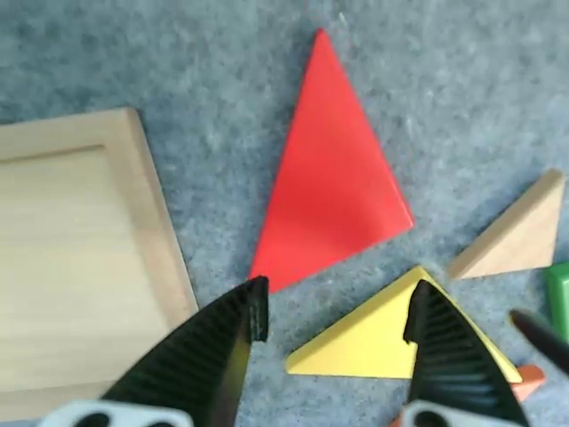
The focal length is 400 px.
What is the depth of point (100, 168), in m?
0.134
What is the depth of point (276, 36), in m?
0.119
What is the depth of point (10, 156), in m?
0.127
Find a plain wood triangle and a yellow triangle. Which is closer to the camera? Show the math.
Plain wood triangle: at (516, 238), depth ~ 13.4 cm
Yellow triangle: at (391, 342), depth ~ 15.5 cm
Depths: 13.4 < 15.5
Closer to the camera: plain wood triangle
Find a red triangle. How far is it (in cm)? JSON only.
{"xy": [333, 178], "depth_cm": 13.0}
